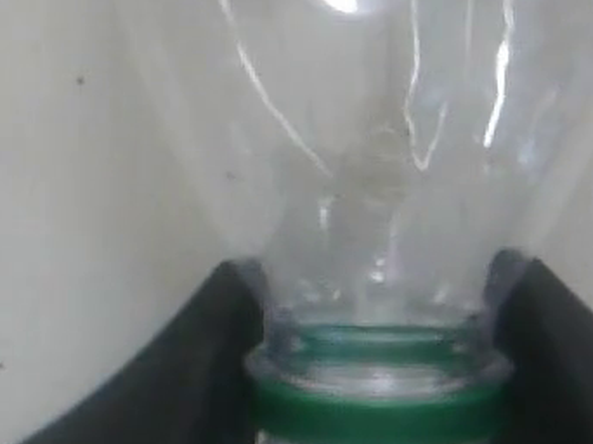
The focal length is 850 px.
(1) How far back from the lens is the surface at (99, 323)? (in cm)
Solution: roughly 14.6 cm
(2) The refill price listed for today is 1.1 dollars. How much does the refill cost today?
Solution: The refill costs 1.1 dollars today.
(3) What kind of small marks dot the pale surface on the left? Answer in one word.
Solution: Specks
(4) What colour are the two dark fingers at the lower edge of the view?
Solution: Black
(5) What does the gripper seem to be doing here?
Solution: Gripping a plastic bottle
